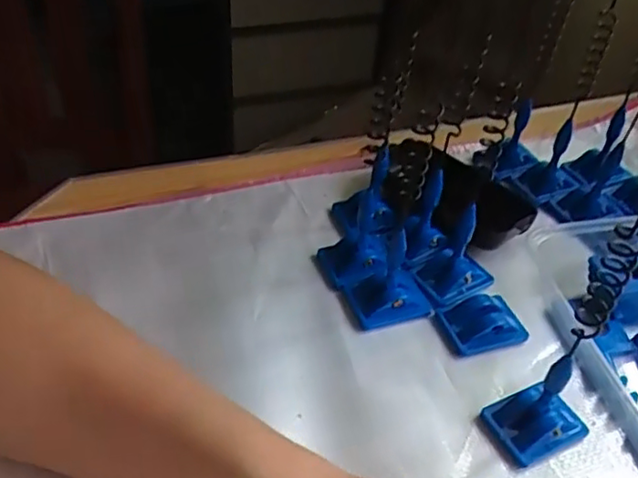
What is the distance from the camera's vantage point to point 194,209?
0.438 m

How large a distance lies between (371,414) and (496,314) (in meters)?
0.094

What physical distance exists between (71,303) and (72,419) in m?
0.050

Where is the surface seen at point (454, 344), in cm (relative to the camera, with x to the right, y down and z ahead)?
(7.7, 6.1, 36.3)

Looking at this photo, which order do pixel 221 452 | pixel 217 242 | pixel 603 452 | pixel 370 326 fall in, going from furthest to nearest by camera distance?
pixel 217 242, pixel 370 326, pixel 603 452, pixel 221 452

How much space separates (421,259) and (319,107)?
0.995 metres

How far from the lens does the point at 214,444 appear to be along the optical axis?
221 millimetres

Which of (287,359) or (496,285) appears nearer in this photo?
(287,359)

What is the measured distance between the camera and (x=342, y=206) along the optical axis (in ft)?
1.478

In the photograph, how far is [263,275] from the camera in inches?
15.44

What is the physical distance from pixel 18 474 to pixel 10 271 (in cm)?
9.1

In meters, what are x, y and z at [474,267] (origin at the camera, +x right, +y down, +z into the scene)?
(0.097, 0.018, 0.396)

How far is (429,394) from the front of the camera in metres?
0.338

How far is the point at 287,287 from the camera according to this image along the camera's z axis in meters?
0.384

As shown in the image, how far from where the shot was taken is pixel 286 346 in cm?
35.2

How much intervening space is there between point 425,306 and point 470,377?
0.051 meters

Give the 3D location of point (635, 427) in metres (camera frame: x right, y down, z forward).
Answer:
(0.156, 0.093, 0.316)

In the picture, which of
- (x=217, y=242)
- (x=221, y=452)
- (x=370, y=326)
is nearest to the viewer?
(x=221, y=452)

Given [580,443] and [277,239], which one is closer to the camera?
[580,443]

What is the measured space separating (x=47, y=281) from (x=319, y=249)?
184 millimetres

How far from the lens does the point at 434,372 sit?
35.1 cm

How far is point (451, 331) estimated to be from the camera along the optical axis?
367 millimetres
